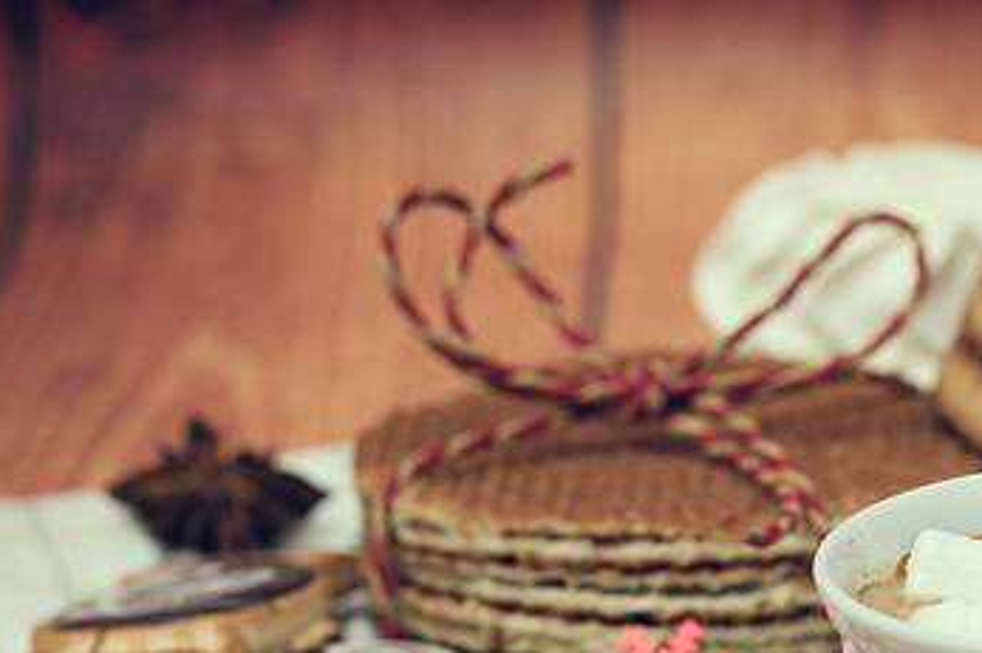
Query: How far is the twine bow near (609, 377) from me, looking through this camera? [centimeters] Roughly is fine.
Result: 76 centimeters
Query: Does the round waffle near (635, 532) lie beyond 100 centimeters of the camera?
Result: No
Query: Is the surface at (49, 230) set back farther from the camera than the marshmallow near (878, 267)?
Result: Yes
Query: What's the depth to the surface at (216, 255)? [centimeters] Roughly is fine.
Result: 106 centimeters
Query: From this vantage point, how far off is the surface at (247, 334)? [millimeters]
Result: 996 millimeters
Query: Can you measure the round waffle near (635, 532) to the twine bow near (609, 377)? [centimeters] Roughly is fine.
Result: 7 centimeters
